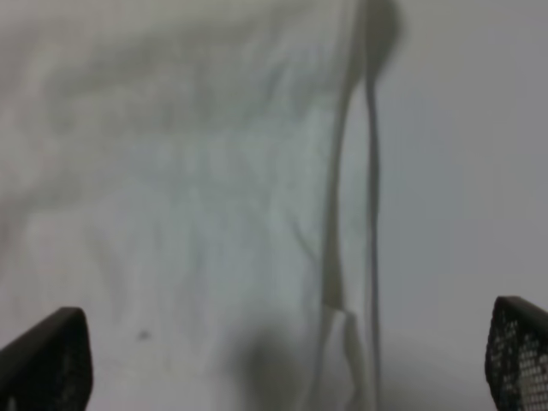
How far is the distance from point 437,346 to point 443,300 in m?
0.02

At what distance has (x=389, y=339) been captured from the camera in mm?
185

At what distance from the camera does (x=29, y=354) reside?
0.09m

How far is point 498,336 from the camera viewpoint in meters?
0.12

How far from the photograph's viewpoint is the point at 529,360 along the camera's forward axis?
0.10 m

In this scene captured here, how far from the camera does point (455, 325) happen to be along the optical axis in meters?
0.18

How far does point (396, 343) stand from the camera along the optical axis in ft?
0.60

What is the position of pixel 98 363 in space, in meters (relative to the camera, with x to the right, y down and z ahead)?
(-0.066, 0.059, 0.198)

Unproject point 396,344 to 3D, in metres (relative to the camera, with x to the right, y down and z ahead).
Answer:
(0.044, 0.048, 0.184)

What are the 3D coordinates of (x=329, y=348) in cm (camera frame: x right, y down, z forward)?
(2.0, 4.9, 18.4)

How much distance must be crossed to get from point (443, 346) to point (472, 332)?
0.01m

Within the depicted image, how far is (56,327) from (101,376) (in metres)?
0.10

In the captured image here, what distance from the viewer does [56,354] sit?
99mm

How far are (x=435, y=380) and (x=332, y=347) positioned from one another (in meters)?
0.04

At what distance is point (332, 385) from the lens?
0.601 feet

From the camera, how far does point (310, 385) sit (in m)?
0.19

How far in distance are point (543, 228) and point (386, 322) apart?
6.2 centimetres
